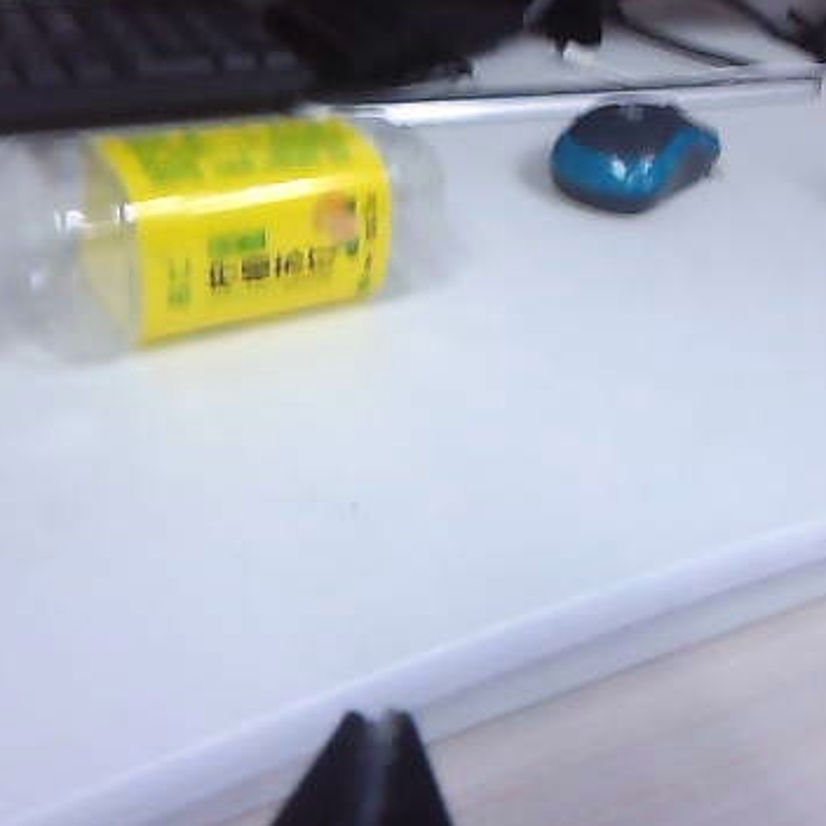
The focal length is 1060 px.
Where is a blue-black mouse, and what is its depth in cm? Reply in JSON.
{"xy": [625, 156], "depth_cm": 45.0}
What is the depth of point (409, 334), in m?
0.362
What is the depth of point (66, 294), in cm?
31.3
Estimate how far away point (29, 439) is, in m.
0.294
